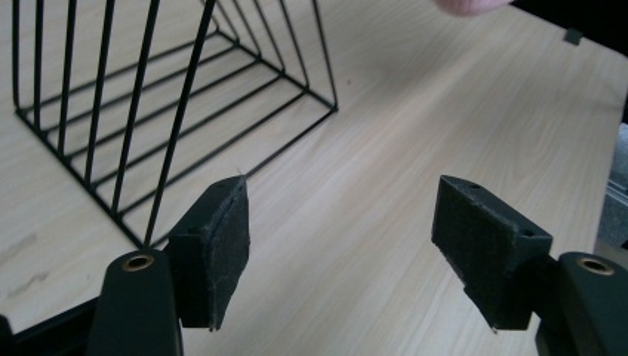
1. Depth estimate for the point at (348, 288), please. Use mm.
200 mm.
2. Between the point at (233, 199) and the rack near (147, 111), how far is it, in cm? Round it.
22 cm.
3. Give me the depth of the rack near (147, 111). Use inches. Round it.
10 in.
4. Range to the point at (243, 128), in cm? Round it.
26 cm.
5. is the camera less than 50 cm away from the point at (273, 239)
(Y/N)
Y.
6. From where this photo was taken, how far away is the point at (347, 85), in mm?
317 mm.
